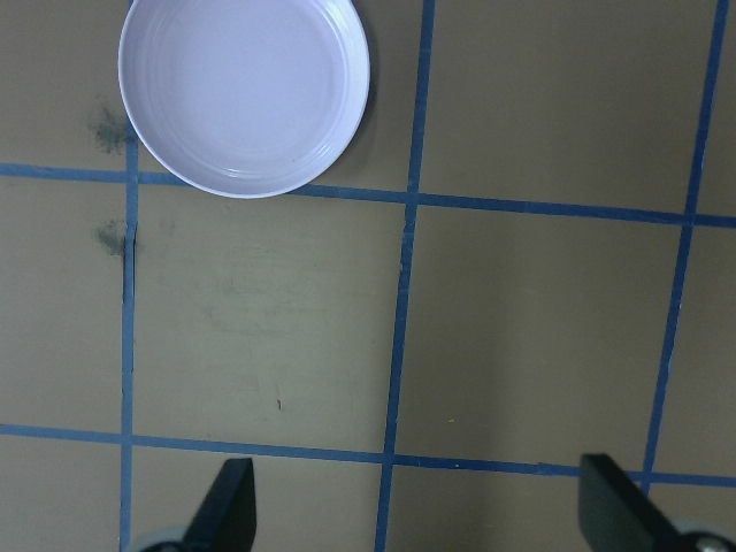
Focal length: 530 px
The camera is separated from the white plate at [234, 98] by 17.4 inches.
